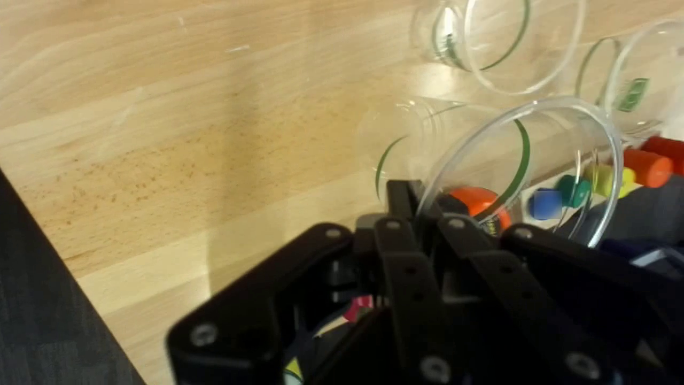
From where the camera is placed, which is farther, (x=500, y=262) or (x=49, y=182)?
(x=49, y=182)

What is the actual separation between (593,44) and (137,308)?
0.549 metres

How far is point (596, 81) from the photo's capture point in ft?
1.489

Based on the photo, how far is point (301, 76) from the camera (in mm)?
348

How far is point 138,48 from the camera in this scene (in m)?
0.307

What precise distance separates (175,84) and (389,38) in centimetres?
19.1

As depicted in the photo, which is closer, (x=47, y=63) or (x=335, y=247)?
(x=335, y=247)

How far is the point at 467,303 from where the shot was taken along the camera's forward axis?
3.72 inches

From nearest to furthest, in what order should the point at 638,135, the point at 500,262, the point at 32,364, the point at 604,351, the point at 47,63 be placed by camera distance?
the point at 604,351, the point at 500,262, the point at 47,63, the point at 638,135, the point at 32,364

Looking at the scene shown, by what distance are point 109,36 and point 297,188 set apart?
193 millimetres

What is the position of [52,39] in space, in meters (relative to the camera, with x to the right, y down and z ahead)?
(-0.214, -0.114, 0.289)

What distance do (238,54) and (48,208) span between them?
20.0cm

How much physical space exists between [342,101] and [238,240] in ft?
0.539

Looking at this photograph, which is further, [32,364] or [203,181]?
[32,364]

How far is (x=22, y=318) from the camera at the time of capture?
1.235m

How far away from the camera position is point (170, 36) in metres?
0.311

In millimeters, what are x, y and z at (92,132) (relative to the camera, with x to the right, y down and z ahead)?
(-201, -49, 314)

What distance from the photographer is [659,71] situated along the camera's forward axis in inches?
18.92

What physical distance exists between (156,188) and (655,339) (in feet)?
1.128

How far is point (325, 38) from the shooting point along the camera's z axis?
13.58 inches

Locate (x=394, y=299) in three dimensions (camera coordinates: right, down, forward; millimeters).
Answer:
(11, 23, 86)

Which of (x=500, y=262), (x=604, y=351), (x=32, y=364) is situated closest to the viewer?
(x=604, y=351)

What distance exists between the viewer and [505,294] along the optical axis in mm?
88
